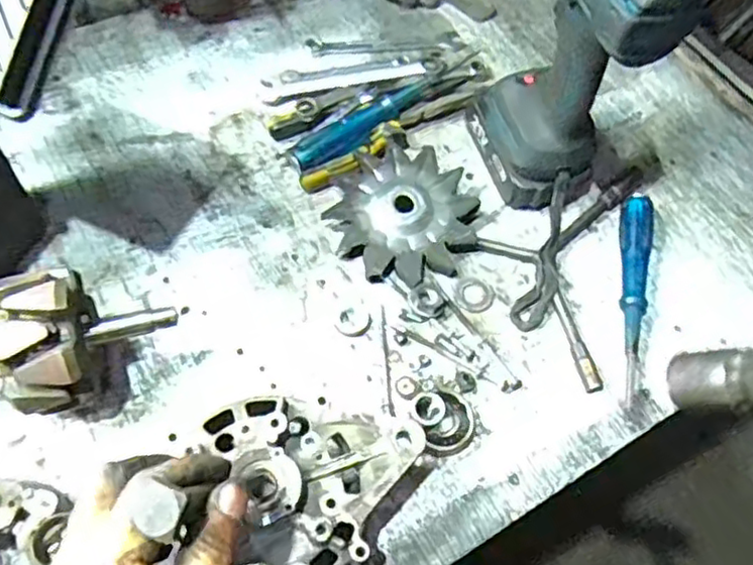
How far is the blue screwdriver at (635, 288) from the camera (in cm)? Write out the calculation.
Opposite edges: (632, 194), (632, 402)
True size parallel to the image plane ≈ 16.5 cm
Size in the image = 402 - 194 = 208 px
Focal length ≈ 690 px
Depth = focal length · true size / size in the image = 690 · 16.5 / 208 = 54.7 cm
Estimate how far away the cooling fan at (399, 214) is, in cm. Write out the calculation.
Opposite edges: (322, 212), (472, 212)
True size parallel to the image plane ≈ 12.2 cm
Size in the image = 472 - 322 = 150 px
Depth = focal length · true size / size in the image = 690 · 12.2 / 150 = 56.1 cm
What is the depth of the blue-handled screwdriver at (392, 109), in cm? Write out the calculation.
Opposite edges: (294, 165), (477, 61)
True size parallel to the image plane ≈ 18.9 cm
Size in the image = √((477 - 294)² + (165 - 61)²) = 210 px
Depth = focal length · true size / size in the image = 690 · 18.9 / 210 = 62.1 cm
